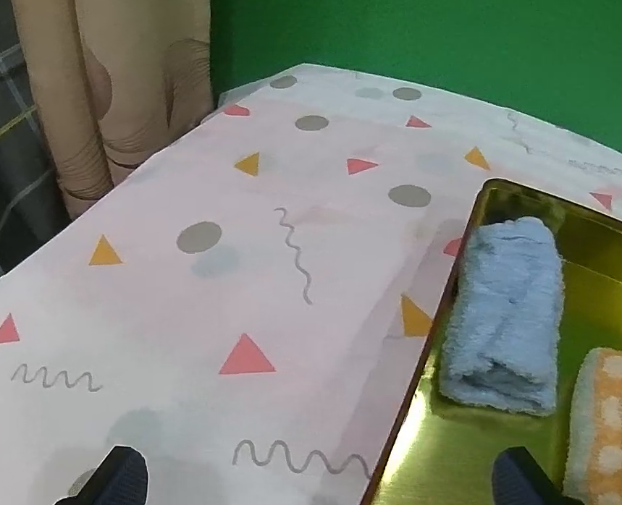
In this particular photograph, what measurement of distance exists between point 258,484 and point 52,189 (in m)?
0.658

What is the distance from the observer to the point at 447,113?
16.87 inches

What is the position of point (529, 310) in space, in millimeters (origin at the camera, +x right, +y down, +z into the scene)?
(111, 26, 206)

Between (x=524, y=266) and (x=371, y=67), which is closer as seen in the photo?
(x=524, y=266)

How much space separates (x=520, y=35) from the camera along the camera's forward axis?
397 mm

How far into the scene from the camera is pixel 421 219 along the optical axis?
0.302m

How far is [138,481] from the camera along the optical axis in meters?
0.096

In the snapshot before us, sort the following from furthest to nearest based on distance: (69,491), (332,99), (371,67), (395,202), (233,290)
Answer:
(371,67) > (332,99) > (395,202) > (233,290) > (69,491)

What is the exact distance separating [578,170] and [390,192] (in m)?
0.197

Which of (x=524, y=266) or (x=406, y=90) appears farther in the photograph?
(x=406, y=90)

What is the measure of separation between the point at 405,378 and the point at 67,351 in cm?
19.4

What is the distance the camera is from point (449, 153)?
0.372 metres

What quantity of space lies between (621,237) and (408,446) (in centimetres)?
19.4

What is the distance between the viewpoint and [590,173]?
14.17 inches

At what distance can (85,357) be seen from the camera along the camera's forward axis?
0.229m

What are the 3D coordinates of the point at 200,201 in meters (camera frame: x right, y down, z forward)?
(-0.083, -0.040, 0.330)

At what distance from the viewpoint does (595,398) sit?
17.7cm

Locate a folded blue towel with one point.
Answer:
[504,320]
